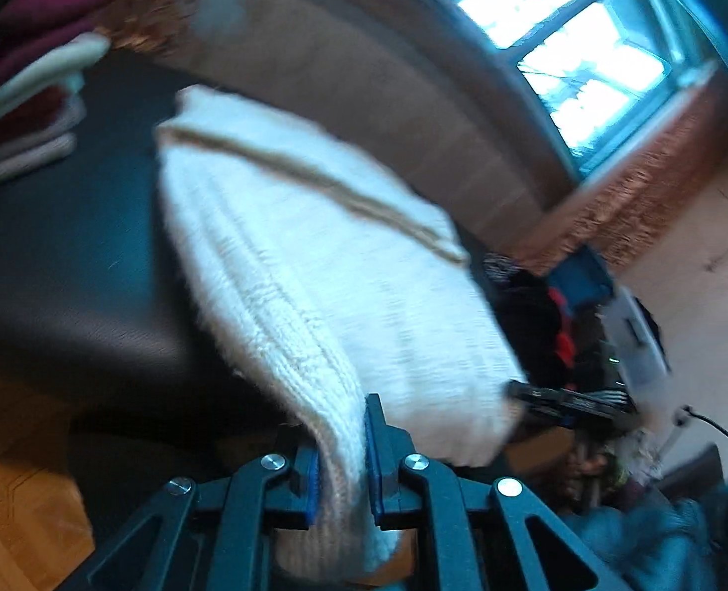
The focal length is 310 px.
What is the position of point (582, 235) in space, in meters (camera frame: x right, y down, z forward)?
(0.868, -0.249, 0.974)

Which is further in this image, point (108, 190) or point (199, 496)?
point (108, 190)

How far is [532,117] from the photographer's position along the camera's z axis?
2.584ft

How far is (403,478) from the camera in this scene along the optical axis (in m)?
0.073

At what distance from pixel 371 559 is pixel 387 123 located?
924 mm

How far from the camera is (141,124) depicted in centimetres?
22.5

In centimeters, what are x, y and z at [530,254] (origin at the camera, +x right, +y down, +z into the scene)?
(64.9, -16.5, 106.9)

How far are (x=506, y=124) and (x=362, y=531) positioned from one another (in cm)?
107.6

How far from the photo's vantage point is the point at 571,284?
100.5 centimetres

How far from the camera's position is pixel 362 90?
70.5 cm

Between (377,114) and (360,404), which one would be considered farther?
(377,114)

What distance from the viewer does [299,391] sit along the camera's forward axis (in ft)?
0.317

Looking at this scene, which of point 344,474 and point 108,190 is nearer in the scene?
point 344,474

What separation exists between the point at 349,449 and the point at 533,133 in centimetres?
112.8

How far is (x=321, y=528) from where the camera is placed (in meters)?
0.079

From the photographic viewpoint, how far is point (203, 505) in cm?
5.6

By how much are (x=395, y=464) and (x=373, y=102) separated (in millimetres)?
880

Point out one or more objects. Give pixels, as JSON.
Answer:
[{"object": "black padded table", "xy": [51, 221]}, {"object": "cream knitted sweater", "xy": [325, 252]}]
